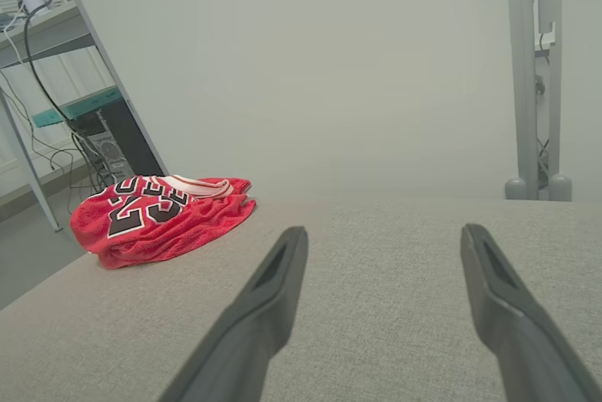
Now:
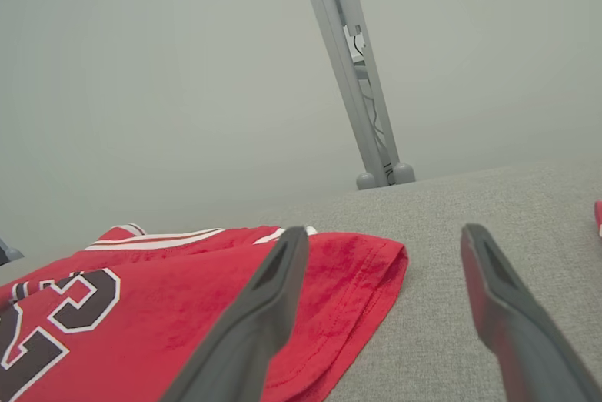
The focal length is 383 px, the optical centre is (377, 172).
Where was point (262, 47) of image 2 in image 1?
[442, 30]
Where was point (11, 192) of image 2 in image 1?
[188, 132]
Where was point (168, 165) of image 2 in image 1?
[324, 132]
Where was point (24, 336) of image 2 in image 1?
hidden
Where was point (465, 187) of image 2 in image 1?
out of view
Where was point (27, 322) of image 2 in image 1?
hidden
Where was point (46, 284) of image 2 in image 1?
hidden
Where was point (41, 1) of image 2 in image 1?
out of view
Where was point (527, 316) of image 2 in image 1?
on the gripper
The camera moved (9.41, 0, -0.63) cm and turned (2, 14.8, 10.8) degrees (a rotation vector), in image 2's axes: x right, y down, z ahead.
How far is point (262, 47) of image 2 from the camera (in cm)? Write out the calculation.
Same point in image 1: (442, 30)
Lens distortion: small
With the camera's turn undone = (442, 30) rotated by (-2, -14.8, -10.8) degrees = (317, 45)
Shift in x = 317 - 262 = 55 px
Pixels from centre = 317 - 377 = -60 px
Depth = (focal length * move right - pixels from centre * move ahead) / shift = (383 * 9.41 - (-60) * (-0.63)) / 55 = (3604.03 - 37.8) / 55 = 3566.23 / 55 = 64.8 cm
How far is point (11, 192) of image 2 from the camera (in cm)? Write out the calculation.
Same point in image 1: (188, 132)
Lens distortion: too large to triangulate
Depth ≈ 83.9 cm
